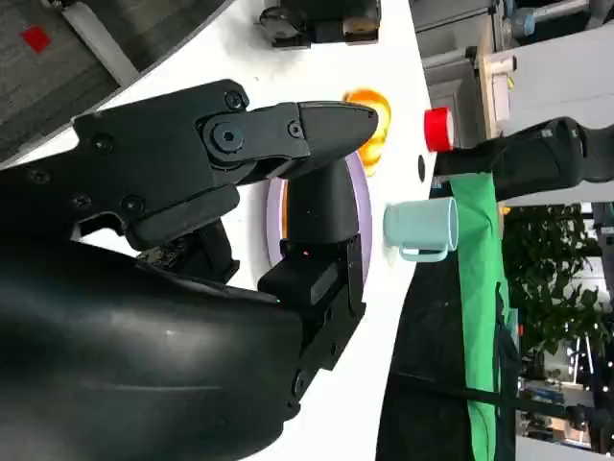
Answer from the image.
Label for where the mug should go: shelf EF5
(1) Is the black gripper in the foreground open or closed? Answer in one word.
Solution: Open
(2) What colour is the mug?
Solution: The mug is light blue.
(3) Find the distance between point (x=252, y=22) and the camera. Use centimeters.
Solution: 29.8 cm
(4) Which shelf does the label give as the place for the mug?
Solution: Shelf EF5
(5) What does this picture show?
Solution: A black robotic gripper reaches over a purple-rimmed round item on a white table, with a light blue mug and other objects nearby.
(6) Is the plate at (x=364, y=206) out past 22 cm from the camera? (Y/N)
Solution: Y
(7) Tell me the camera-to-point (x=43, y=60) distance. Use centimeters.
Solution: 77.1 cm
